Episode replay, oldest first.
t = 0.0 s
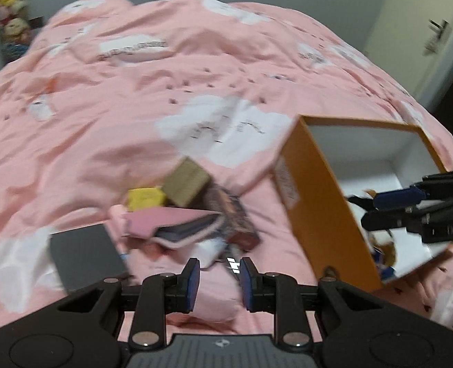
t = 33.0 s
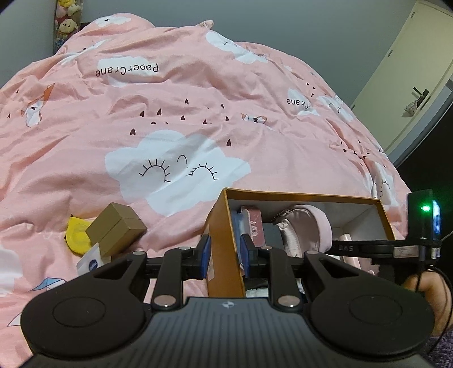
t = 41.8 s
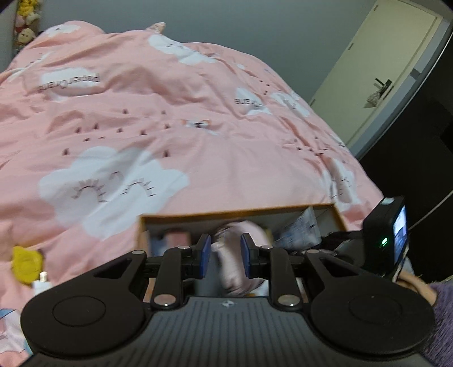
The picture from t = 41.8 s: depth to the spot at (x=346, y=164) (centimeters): 53
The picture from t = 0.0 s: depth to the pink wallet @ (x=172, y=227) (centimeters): 25
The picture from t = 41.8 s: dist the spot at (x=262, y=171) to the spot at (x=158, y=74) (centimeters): 37
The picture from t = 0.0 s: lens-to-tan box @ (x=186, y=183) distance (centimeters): 33
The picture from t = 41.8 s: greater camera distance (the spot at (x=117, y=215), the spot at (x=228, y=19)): spot at (x=228, y=19)
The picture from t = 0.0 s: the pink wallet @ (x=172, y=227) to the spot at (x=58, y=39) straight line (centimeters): 73
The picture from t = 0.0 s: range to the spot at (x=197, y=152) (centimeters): 42
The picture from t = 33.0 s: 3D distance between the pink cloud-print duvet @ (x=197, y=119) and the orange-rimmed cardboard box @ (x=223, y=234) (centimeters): 32
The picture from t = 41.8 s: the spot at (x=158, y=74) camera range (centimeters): 48
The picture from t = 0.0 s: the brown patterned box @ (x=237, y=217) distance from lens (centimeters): 31
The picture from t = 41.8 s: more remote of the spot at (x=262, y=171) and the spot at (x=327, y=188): spot at (x=327, y=188)
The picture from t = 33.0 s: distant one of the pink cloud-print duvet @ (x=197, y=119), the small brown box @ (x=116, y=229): pink cloud-print duvet
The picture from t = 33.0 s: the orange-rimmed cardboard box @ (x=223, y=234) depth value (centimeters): 21
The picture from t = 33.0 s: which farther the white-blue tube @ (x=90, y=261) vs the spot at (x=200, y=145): spot at (x=200, y=145)
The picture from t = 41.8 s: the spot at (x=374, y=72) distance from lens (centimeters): 150
